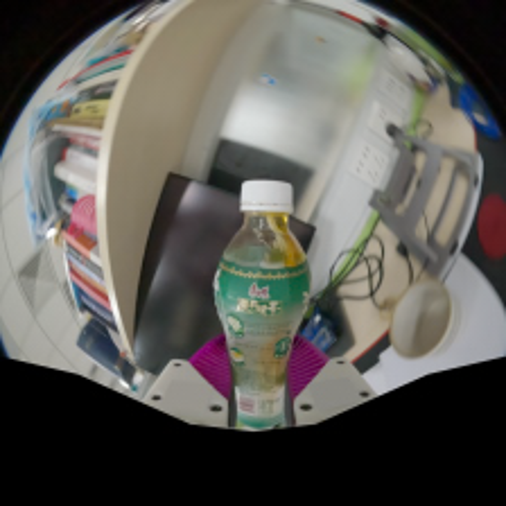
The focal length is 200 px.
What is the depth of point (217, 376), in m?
0.088
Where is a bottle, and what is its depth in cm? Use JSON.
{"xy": [263, 281], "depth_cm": 9.2}
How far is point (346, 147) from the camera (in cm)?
34.5
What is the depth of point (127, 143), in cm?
18.8
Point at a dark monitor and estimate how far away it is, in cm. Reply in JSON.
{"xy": [193, 222], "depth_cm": 36.9}
